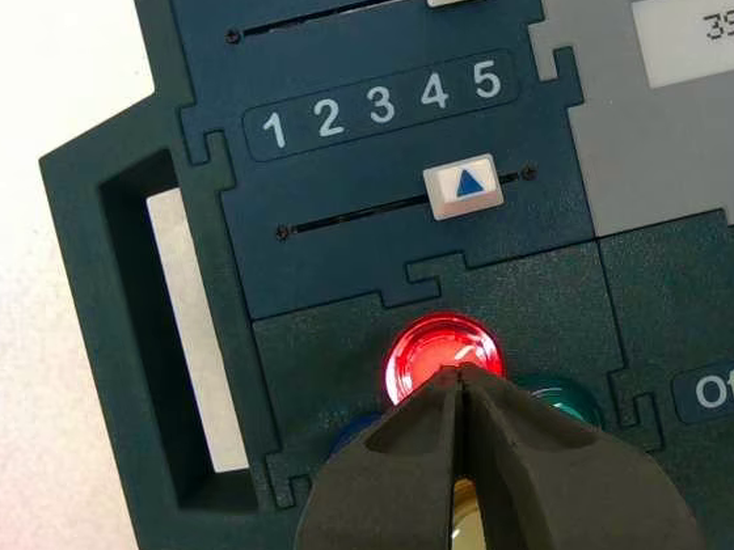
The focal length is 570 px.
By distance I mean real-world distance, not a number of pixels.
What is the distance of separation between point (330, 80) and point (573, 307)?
0.094m

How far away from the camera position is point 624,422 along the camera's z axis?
155 mm

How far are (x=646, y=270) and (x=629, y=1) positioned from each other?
7.6 cm

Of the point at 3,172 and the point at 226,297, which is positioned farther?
the point at 3,172

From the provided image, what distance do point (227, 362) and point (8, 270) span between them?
0.128 m

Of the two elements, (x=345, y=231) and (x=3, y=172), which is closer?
(x=345, y=231)

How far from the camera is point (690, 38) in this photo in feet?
0.503

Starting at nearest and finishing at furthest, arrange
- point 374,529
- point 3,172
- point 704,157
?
point 374,529
point 704,157
point 3,172

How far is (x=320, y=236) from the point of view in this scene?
16.2 cm

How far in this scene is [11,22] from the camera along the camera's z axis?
0.237 metres

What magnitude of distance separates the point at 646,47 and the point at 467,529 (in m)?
0.144

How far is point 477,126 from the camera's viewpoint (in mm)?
158

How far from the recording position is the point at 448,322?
0.157 metres

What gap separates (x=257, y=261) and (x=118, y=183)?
0.047 meters

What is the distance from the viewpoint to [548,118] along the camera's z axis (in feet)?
0.514

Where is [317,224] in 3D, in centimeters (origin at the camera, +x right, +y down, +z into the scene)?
(-1.3, -1.4, 16.3)

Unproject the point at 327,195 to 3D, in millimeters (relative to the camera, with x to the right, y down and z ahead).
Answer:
(-11, -22, 162)

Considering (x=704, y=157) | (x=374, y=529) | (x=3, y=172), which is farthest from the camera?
(x=3, y=172)

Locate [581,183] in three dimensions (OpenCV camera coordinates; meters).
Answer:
(0.061, -0.026, 0.156)

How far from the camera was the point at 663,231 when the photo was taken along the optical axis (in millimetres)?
154

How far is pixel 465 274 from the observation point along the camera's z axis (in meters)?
0.159

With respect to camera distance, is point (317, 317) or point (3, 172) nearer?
point (317, 317)

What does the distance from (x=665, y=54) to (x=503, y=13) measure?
0.155 feet
